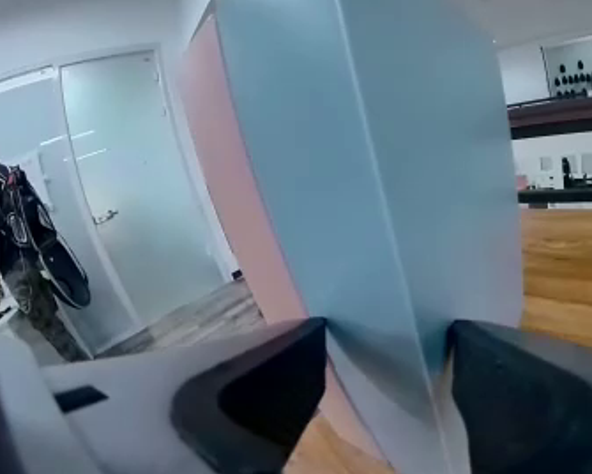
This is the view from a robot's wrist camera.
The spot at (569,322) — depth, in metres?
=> 0.19 m
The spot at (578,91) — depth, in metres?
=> 3.40 m
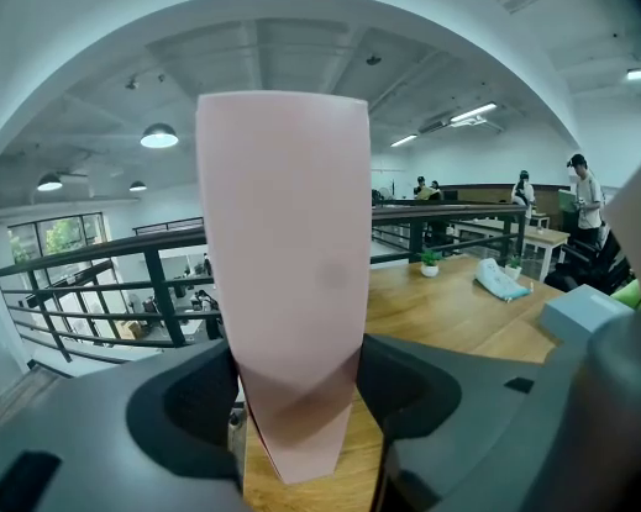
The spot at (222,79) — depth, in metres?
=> 2.31 m
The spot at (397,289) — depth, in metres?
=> 0.58 m
